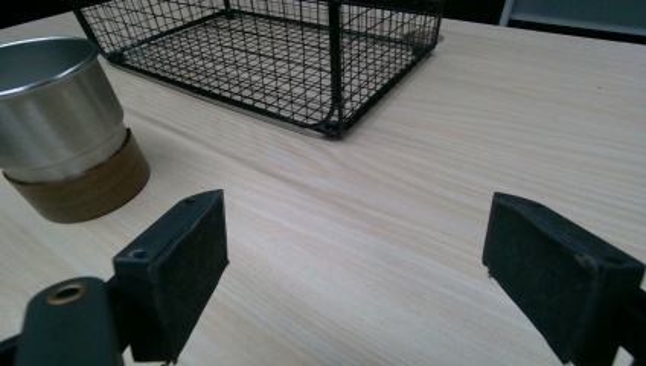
Checking: how far is the spot at pixel (79, 218) from my camera right now? Use centimetres. Roughly is fine.
=> 20
How far is the spot at pixel (148, 95) beyond the cup at (61, 130) as seen from the camera? Use centimetres. Roughly is fine.
=> 15
Which one's further back, the spot at pixel (308, 55) or the spot at pixel (381, 290)?
=> spot at pixel (308, 55)
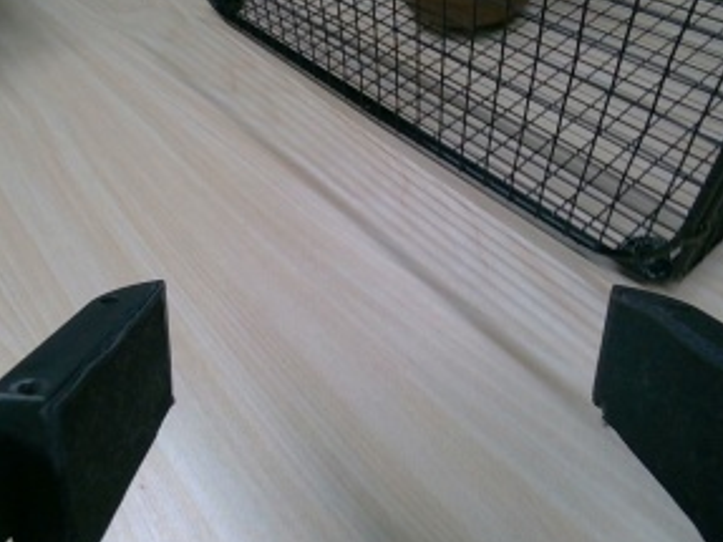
Checking: how far is the spot at pixel (288, 288) from my camera right now? Use centimetres. Roughly is fine.
=> 22
How far is the spot at pixel (573, 185) beyond the spot at pixel (623, 356) as seen from the camera? Use centimetres. Roughly is fine.
=> 14
Which one's further back, the spot at pixel (414, 331) or the spot at pixel (56, 142)?
=> spot at pixel (56, 142)
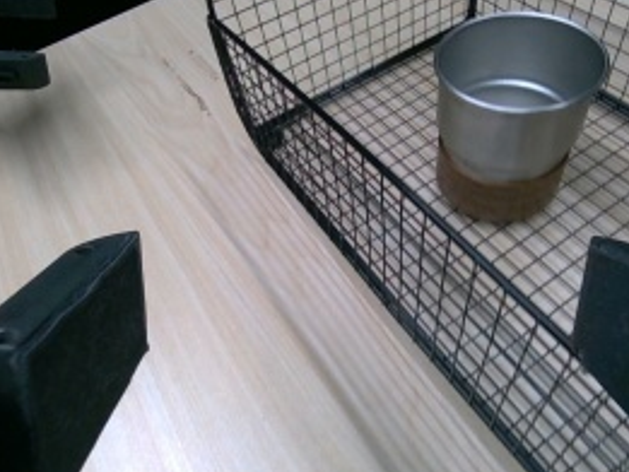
Checking: how far is the spot at pixel (309, 453) from my camera right now? Use centimetres. Roughly is fine.
=> 24
How far is the spot at pixel (6, 56) beyond the spot at pixel (278, 408) as seen from the camera? Use centimetres. Roughly is fine.
=> 7
Which one's further back, the cup at (519, 111) or the spot at pixel (280, 229)?
=> spot at pixel (280, 229)
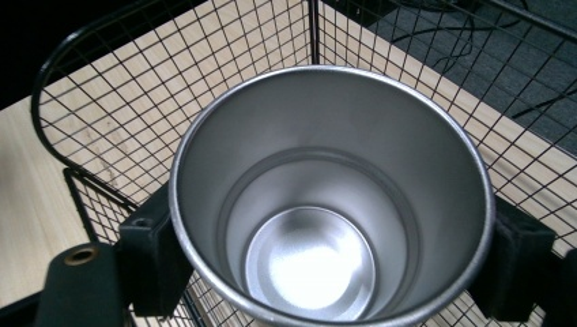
Checking: how far is the metal cup at (330, 205) from my camera right now? Use centimetres. Roughly is fine.
=> 13
How far is the spot at pixel (466, 105) beyond the spot at pixel (335, 275) as seen from the camera? Use centimetres. Roughly is fine.
=> 18
Which one's further back, the spot at pixel (90, 284) or the spot at pixel (327, 284)?
=> spot at pixel (327, 284)
